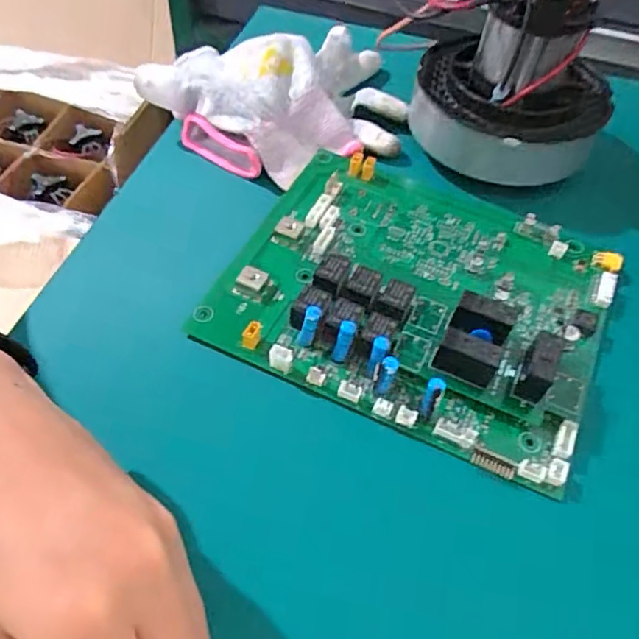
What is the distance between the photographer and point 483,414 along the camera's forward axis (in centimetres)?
26.8

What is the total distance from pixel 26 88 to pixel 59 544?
1197 mm

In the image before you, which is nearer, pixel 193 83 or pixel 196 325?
pixel 196 325

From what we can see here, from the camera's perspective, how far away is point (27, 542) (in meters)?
0.136

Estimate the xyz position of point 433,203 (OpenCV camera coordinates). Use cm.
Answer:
(7.3, -7.3, 35.9)

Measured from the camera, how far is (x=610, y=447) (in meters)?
0.267

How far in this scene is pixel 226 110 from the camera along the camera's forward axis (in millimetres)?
367

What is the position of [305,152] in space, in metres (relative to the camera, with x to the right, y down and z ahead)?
(-0.010, -0.111, 0.377)

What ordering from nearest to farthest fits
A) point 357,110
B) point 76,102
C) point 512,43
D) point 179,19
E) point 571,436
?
point 571,436 < point 512,43 < point 357,110 < point 179,19 < point 76,102

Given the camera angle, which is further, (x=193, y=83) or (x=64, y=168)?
(x=64, y=168)

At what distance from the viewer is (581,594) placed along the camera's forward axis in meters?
0.230

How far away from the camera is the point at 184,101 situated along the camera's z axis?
37.2 centimetres

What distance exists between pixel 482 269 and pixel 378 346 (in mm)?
101

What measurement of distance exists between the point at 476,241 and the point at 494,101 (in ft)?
0.297

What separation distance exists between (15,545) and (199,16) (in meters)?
0.672

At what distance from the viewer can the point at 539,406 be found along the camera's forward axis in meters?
0.266

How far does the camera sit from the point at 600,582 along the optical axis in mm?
233

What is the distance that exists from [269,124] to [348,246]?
0.346 feet

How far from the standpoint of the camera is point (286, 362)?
0.269 meters

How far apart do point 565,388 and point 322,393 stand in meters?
0.121

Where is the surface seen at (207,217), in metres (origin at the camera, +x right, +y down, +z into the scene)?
(-0.071, -0.065, 0.355)

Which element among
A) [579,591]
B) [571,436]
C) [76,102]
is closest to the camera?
[579,591]

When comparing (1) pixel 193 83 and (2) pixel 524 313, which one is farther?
(1) pixel 193 83
